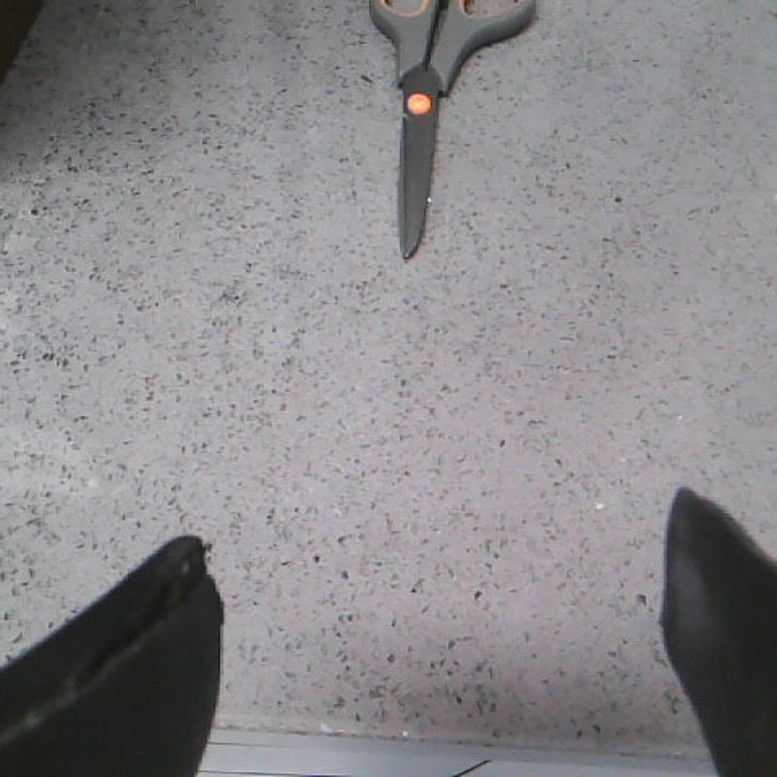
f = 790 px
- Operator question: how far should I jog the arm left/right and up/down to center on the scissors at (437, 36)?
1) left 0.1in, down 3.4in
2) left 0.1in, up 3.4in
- 2
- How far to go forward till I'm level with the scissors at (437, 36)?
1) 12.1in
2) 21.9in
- 1
